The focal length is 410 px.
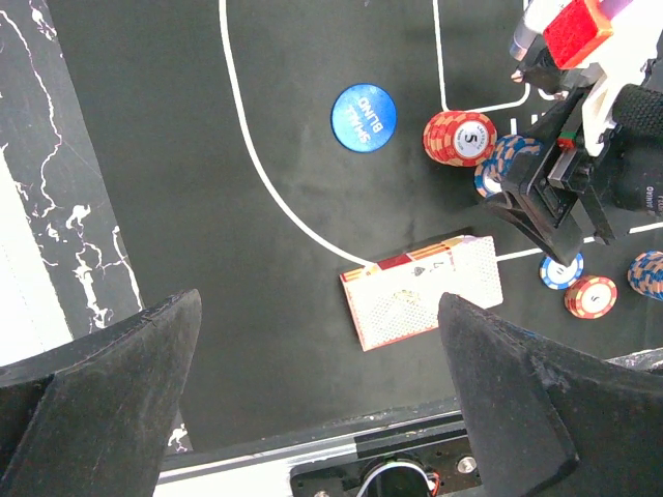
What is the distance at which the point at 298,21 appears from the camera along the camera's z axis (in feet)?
0.929

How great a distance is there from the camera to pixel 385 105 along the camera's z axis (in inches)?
11.93

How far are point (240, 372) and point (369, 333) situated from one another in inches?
4.66

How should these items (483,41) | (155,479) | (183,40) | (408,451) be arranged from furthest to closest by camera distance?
(408,451)
(483,41)
(183,40)
(155,479)

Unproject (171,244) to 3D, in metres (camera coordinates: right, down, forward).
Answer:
(-0.119, -0.005, 0.317)

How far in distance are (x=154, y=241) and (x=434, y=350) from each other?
0.260 m

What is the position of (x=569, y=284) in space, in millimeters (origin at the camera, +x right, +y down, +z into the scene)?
(223, 29, 365)

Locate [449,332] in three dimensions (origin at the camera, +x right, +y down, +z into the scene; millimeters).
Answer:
(44, 29, 143)

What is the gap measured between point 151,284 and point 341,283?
15.3cm

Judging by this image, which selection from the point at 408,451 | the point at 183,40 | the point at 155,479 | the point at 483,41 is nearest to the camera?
the point at 155,479

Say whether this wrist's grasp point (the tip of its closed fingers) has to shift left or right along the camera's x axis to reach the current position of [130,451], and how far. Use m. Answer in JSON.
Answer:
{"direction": "left", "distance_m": 0.045}

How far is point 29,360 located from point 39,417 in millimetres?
22

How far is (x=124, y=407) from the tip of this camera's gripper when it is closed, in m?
0.073

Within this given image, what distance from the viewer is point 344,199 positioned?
0.323 m

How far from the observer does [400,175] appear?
323 millimetres

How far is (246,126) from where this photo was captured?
0.299 m

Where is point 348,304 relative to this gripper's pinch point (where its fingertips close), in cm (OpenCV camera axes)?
(2.3, 2.7, 20.0)

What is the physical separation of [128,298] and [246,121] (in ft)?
0.553

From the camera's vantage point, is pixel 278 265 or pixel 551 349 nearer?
pixel 551 349

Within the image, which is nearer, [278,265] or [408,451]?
[278,265]

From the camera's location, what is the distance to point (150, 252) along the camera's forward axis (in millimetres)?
316

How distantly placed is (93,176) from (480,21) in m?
0.307

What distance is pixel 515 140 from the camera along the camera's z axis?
0.942 feet

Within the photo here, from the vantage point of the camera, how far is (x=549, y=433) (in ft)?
0.257

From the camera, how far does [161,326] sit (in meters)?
0.115

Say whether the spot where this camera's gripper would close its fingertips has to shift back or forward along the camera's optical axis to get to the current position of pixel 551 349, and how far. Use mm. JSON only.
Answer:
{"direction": "back", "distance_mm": 57}

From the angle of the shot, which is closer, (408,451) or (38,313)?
(38,313)
